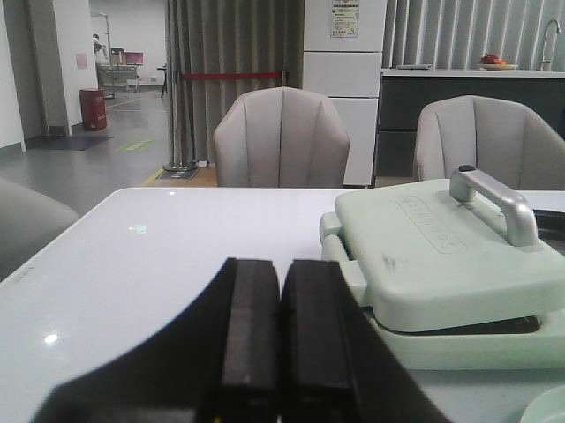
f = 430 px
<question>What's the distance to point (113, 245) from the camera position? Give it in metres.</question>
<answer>Its depth is about 0.651 metres.</answer>
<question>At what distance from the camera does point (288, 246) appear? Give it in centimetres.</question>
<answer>About 65.9 centimetres from the camera.</answer>
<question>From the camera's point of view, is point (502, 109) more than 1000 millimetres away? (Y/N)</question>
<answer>Y</answer>
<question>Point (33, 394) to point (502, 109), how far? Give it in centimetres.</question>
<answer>The distance is about 142.9 centimetres.</answer>
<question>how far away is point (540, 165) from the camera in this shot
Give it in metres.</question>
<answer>Around 1.316 metres.</answer>
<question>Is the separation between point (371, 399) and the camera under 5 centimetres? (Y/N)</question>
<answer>N</answer>
